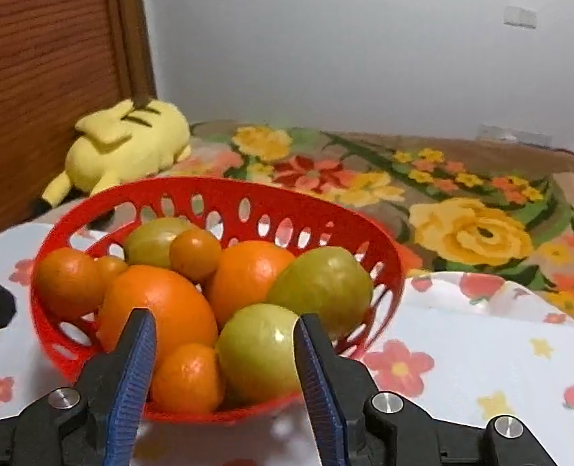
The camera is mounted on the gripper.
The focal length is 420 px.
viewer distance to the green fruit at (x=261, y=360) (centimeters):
19.5
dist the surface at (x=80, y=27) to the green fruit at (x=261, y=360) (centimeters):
112.7
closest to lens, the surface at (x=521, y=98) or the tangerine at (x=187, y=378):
tangerine at (x=187, y=378)
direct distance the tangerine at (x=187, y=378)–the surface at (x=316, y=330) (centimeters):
12.1
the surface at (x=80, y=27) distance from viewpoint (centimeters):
95.2
